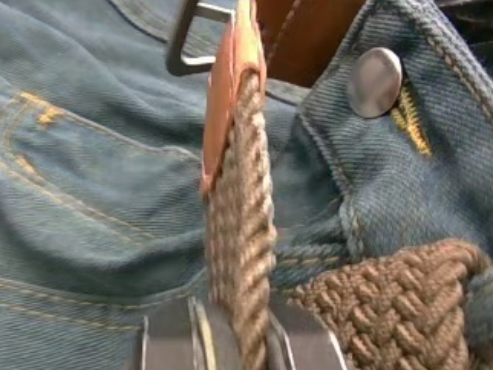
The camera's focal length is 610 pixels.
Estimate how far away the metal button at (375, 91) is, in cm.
12.6
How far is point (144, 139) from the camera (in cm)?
18.7
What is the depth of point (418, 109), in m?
0.117
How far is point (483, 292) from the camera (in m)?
0.094
